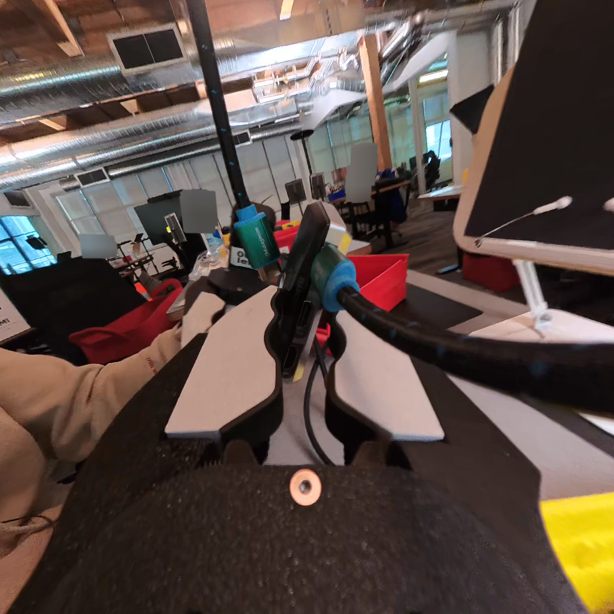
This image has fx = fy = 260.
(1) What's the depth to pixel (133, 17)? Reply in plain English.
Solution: 307.2 cm, roughly.
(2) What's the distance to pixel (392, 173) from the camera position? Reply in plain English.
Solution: Pixel (392, 173) sits about 367.7 cm away.
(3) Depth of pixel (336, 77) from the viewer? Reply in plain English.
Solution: 470.5 cm from the camera.
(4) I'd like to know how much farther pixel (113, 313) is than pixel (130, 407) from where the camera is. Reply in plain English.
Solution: 104.4 cm farther.
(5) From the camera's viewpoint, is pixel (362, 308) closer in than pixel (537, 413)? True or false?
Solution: True.
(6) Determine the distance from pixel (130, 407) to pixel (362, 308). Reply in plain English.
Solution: 7.0 cm
